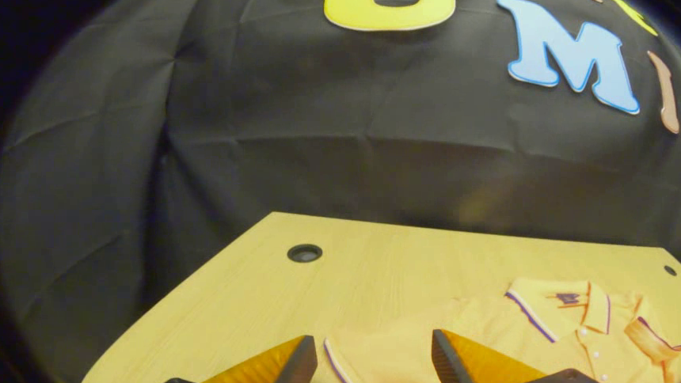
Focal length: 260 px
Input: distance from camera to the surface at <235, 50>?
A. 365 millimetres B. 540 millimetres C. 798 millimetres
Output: B
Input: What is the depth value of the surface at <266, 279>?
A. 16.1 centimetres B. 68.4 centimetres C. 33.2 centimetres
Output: C
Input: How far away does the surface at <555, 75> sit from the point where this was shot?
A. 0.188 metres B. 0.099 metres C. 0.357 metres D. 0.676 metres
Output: C
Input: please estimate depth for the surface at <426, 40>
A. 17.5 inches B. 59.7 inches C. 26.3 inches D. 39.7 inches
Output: A
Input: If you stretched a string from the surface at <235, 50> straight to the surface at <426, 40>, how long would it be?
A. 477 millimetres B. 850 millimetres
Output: A
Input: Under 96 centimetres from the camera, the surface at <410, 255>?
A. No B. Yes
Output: B
